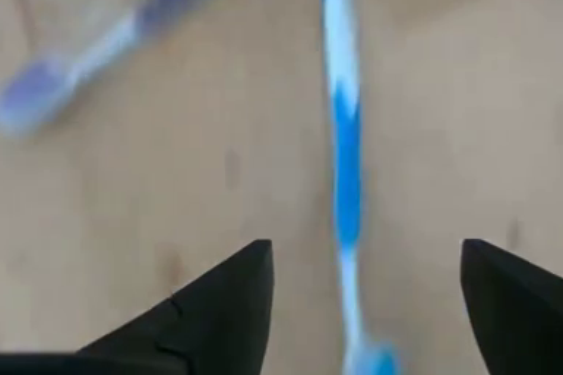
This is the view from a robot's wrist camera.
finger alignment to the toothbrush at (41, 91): 128 millimeters left, 20 millimeters up
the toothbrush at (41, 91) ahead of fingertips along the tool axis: 100 millimeters
